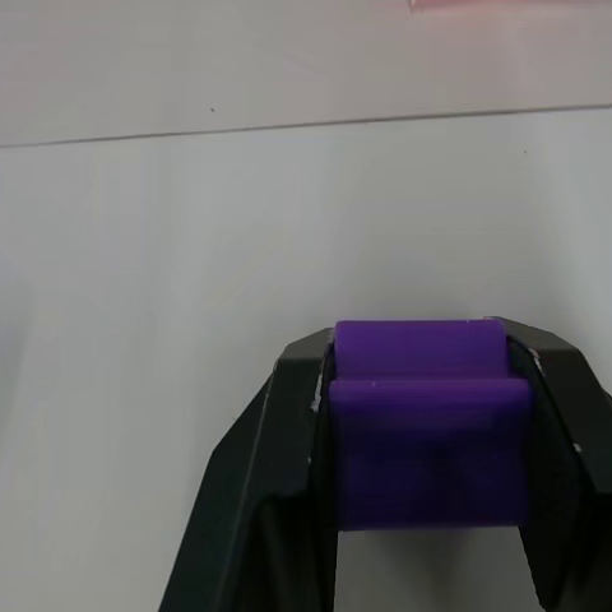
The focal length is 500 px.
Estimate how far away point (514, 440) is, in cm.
7.0
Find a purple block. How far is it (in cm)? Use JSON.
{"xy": [431, 413], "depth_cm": 6.9}
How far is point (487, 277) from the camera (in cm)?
11.1
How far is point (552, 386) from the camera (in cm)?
6.5
